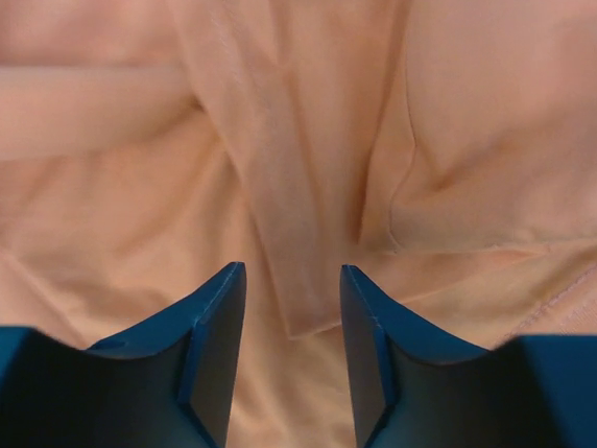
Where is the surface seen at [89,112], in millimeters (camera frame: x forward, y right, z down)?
(162, -83, -45)

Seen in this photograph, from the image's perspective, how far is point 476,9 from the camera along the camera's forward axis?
0.150 m

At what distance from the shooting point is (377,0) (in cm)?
15.4

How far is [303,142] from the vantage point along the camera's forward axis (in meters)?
0.163

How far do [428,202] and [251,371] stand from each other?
0.334ft

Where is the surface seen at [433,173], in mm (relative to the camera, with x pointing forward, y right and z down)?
(156, 52, -19)

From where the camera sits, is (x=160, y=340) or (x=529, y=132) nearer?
(x=160, y=340)

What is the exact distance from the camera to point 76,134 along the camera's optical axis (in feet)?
0.538

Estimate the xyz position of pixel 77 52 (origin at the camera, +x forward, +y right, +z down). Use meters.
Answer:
(0.171, -0.093, -0.072)

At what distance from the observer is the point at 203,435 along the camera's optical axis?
0.282ft

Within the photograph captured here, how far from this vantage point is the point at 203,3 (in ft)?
0.531

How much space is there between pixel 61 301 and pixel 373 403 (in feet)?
0.518

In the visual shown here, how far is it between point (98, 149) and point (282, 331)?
10.9cm

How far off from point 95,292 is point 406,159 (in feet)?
0.477

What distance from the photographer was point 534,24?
148mm

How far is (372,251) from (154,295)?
95 millimetres

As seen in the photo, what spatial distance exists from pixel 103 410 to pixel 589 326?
0.174 meters

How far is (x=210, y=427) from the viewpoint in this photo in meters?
0.093

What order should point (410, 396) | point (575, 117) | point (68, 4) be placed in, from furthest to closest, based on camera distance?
1. point (68, 4)
2. point (575, 117)
3. point (410, 396)

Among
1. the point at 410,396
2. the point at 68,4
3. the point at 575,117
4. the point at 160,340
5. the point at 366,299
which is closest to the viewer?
the point at 410,396

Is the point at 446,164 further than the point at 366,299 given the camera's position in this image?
Yes

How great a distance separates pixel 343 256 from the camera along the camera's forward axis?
6.47 inches

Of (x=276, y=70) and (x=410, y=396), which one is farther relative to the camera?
(x=276, y=70)
